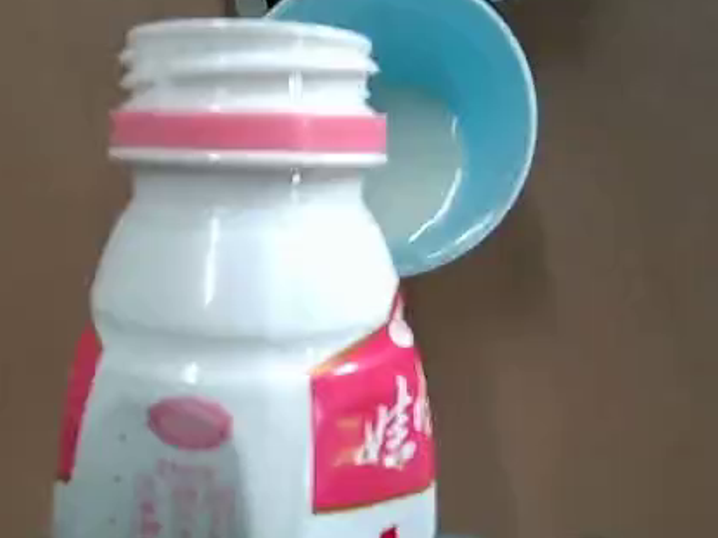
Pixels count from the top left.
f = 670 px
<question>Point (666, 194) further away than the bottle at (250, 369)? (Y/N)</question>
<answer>Y</answer>
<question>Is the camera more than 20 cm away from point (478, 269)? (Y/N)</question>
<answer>Y</answer>
